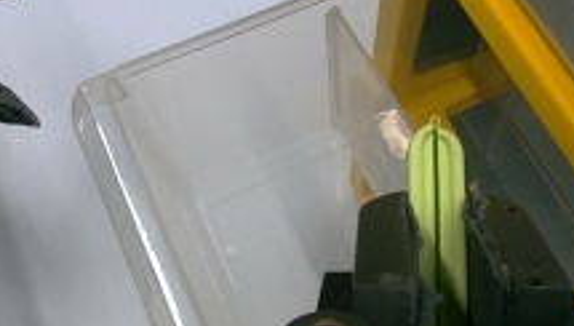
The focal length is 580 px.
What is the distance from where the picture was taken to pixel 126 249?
0.151m

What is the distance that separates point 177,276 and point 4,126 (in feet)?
0.972

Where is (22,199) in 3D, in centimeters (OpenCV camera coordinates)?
(-15.3, 2.2, 37.3)

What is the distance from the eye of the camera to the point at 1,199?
0.373 meters

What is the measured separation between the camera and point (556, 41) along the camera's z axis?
139 millimetres

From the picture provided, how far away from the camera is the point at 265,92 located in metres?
0.202

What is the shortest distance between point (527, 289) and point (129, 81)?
0.437ft

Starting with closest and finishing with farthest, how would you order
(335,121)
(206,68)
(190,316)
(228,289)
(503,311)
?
(503,311) < (190,316) < (206,68) < (335,121) < (228,289)

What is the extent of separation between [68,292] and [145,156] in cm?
20.8

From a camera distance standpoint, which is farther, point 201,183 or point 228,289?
point 228,289

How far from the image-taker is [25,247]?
14.10 inches

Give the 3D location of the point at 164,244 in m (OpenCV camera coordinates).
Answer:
(-0.029, 0.020, 0.148)

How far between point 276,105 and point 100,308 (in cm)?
19.1

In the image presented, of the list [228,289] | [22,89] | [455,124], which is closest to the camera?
[455,124]

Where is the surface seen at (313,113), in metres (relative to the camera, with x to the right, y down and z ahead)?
(0.011, -0.018, 0.223)

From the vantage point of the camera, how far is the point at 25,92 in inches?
16.03

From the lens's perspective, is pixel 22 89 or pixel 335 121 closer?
pixel 335 121

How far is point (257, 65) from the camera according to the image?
190mm

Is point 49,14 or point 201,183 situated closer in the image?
point 201,183

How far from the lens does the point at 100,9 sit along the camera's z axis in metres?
0.436

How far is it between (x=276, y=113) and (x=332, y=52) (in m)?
0.032

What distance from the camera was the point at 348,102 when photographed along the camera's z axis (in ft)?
0.677

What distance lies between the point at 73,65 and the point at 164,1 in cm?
7.6
